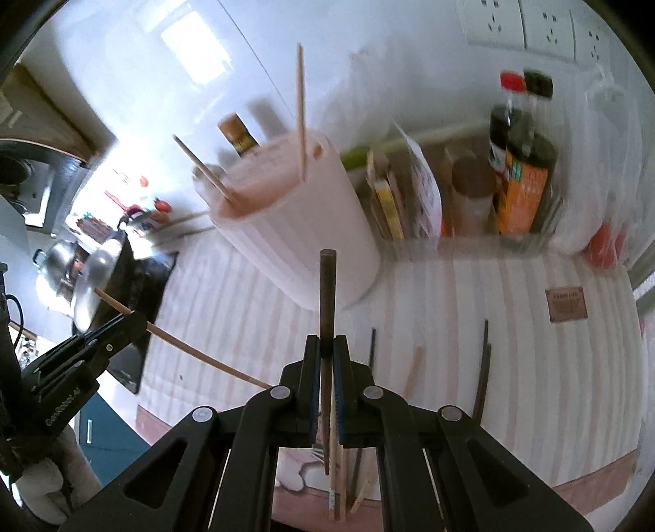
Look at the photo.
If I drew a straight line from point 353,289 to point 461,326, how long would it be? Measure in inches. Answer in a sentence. They're about 5.9 inches apart.
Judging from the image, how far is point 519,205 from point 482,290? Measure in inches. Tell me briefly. About 4.8 inches apart.
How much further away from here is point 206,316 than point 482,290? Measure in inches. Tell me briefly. by 6.2 inches
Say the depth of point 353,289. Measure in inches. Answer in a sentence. Its depth is about 12.8 inches.
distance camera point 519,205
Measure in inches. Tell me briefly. 8.8 inches from the camera.
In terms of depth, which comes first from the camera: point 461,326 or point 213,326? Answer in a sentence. Point 461,326 is nearer the lens.
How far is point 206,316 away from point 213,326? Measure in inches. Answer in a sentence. My estimate is 1.4 inches.
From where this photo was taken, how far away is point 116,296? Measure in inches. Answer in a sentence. It's about 17.0 inches away.
